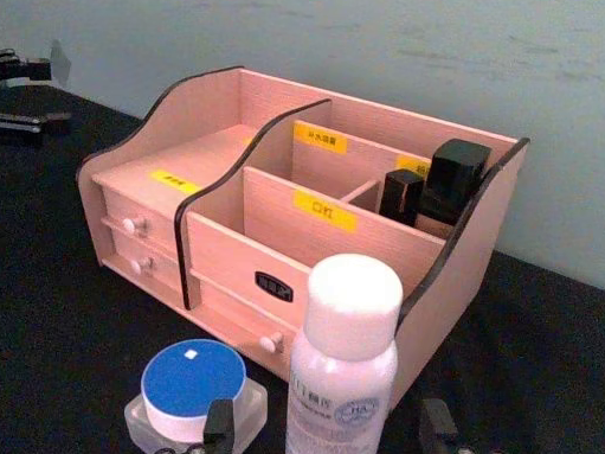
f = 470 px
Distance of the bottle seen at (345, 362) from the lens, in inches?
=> 6.8 inches
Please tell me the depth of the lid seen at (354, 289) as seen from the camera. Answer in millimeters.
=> 164 millimeters
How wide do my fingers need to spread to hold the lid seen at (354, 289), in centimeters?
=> 3.2 centimeters
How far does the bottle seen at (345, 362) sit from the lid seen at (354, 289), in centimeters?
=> 2.8 centimeters
